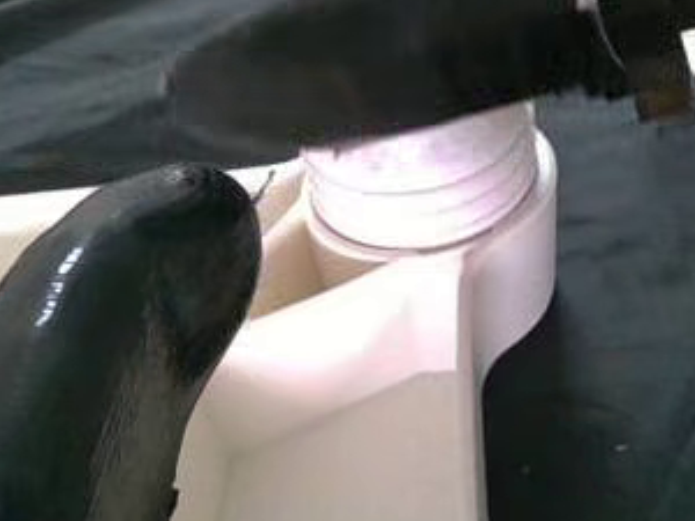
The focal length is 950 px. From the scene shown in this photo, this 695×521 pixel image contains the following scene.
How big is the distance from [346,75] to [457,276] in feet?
0.28

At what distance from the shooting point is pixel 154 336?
7.8 centimetres

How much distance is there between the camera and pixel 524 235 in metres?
0.24

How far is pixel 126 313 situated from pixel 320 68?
93 mm

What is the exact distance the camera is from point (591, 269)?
0.29 m

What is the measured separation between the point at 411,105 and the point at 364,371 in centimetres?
9.2

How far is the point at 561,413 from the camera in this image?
0.829 ft

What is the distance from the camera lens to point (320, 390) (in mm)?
232

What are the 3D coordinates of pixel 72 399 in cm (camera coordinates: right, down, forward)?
(-1.9, 0.9, 6.6)

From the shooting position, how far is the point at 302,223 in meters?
0.25

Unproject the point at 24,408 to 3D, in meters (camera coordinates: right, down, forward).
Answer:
(-0.021, 0.010, 0.064)

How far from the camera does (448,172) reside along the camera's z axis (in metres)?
0.22

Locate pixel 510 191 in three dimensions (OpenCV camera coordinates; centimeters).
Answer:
(4.1, -1.7, 23.4)

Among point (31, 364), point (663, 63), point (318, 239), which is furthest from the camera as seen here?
point (318, 239)

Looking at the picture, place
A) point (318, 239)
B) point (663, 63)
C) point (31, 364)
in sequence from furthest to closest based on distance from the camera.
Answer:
point (318, 239) > point (663, 63) > point (31, 364)

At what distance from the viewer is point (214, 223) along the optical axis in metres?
0.09

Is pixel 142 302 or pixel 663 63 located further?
pixel 663 63

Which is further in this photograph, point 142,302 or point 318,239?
point 318,239

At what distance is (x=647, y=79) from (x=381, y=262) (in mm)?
102

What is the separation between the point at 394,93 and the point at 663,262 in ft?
0.52

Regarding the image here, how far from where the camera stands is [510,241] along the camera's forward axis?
0.24m

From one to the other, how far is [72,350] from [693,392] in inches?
8.27
